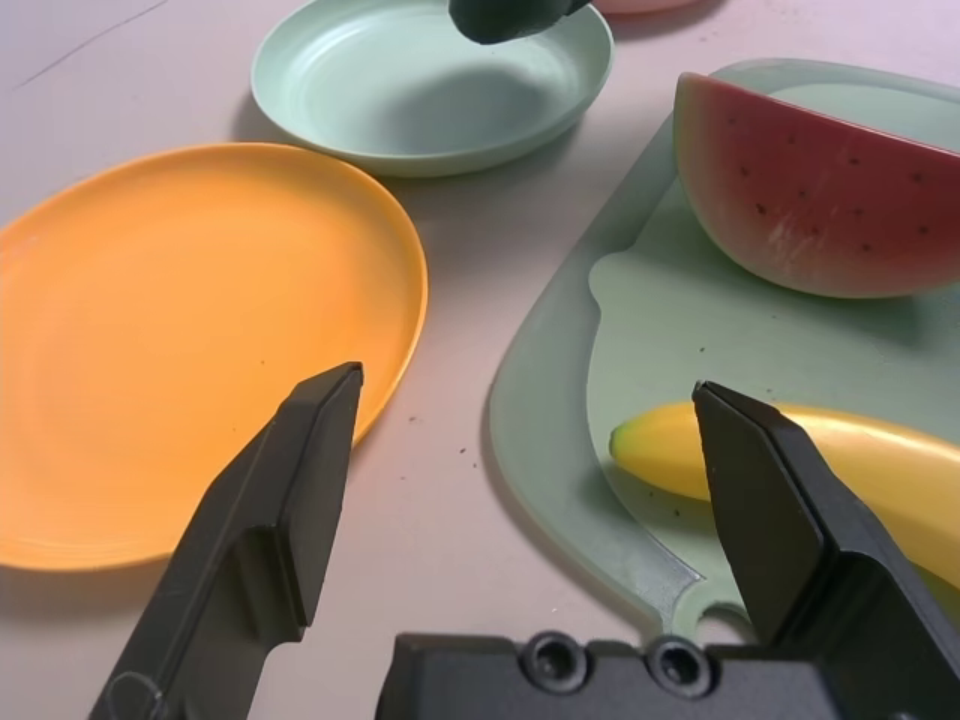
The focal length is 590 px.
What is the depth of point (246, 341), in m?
0.249
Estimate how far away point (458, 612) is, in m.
0.181
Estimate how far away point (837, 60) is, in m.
0.339
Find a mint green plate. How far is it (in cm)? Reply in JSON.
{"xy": [392, 90], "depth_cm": 34.2}
